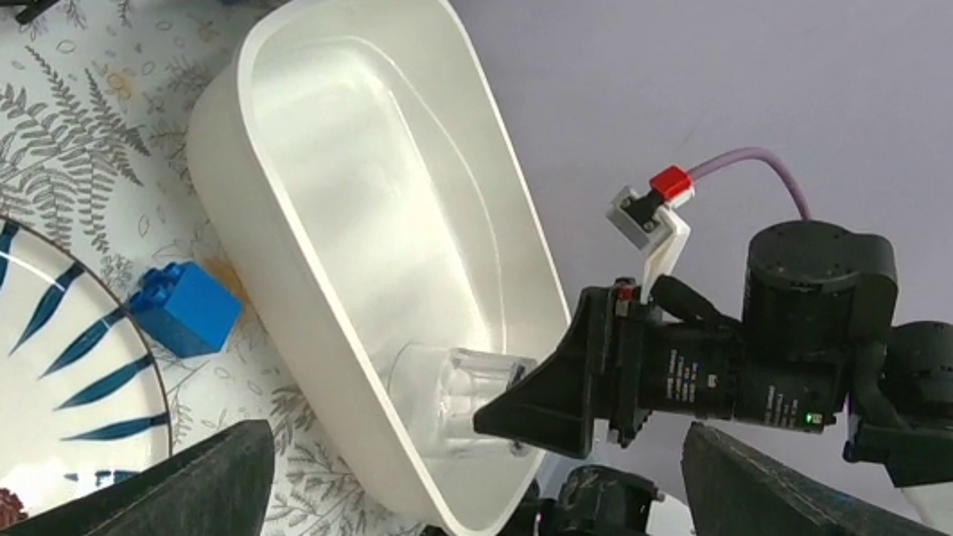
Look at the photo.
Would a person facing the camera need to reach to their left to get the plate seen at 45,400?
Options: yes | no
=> no
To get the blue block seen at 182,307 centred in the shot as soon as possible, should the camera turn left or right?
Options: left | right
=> left
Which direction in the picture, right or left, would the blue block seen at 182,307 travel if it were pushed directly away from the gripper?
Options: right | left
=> left
